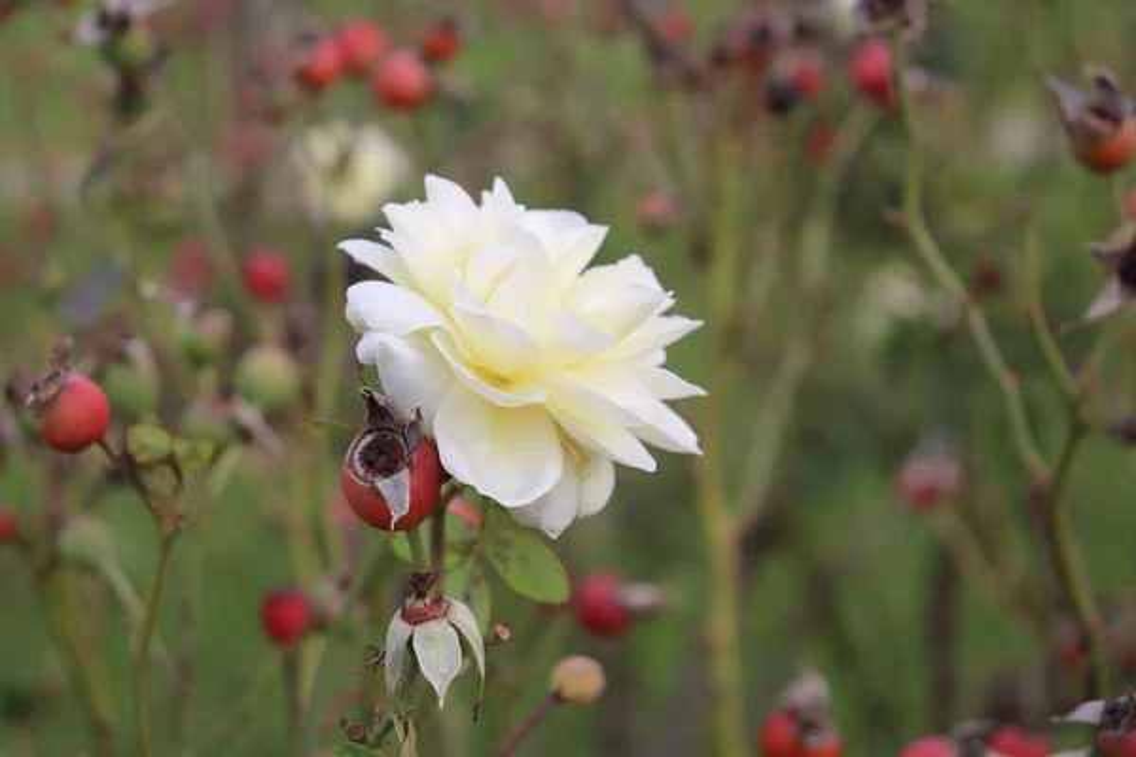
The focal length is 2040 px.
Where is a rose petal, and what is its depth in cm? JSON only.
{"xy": [498, 447], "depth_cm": 30.4}
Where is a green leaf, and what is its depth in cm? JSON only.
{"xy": [529, 566], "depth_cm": 33.2}
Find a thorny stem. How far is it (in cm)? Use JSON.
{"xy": [953, 281], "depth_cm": 41.9}
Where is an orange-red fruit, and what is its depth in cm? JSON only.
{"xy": [377, 502], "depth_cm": 29.4}
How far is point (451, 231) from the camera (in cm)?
31.9
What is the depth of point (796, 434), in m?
0.720
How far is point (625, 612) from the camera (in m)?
0.449
